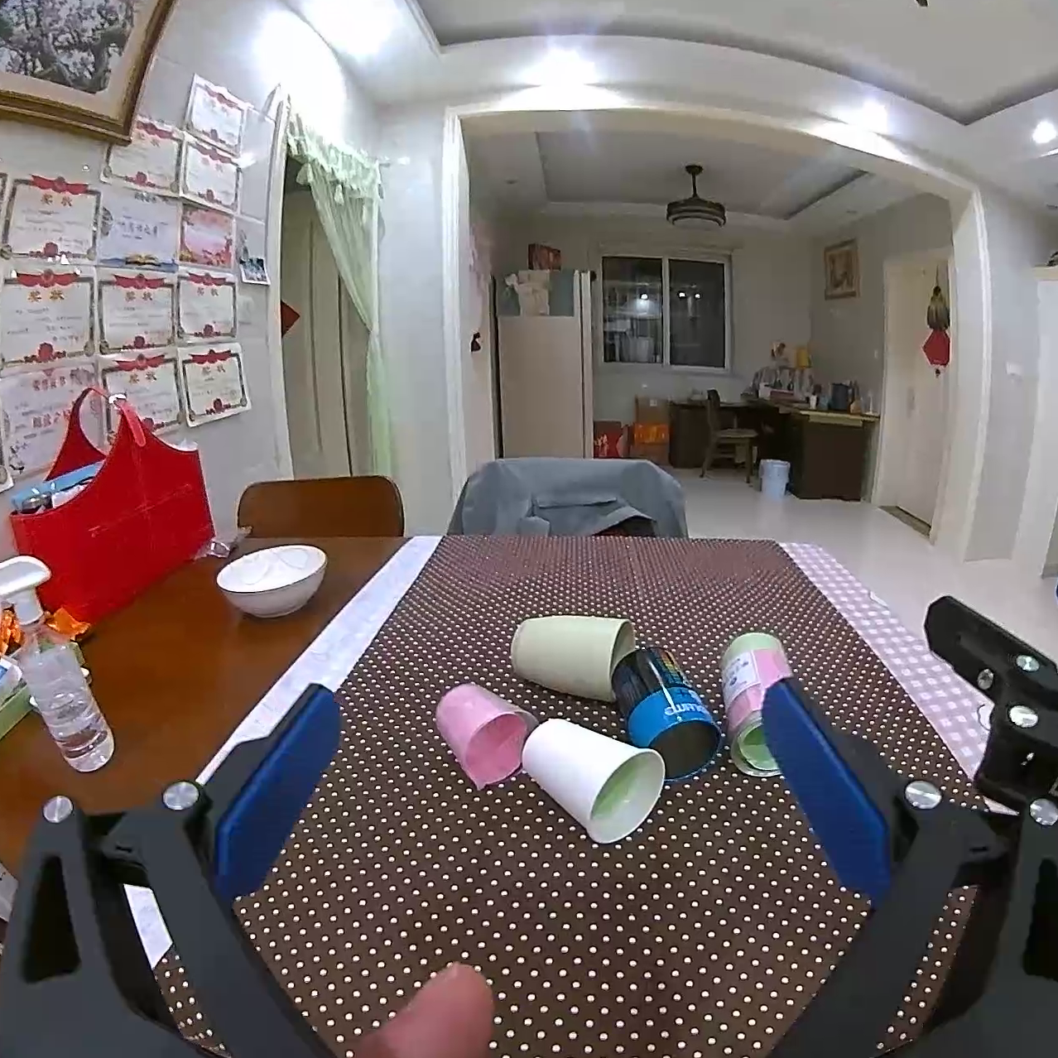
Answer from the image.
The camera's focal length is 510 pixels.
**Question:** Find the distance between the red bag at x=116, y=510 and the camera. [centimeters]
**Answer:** 62 centimeters

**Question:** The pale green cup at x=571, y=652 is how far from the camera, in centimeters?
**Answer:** 45 centimeters

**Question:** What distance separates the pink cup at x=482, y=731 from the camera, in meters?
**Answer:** 0.36 meters

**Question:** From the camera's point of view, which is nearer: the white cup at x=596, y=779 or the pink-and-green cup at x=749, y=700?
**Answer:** the white cup

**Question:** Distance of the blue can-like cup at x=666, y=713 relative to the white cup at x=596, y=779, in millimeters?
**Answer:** 87 millimeters

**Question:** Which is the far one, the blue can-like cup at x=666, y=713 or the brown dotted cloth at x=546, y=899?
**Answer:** the blue can-like cup

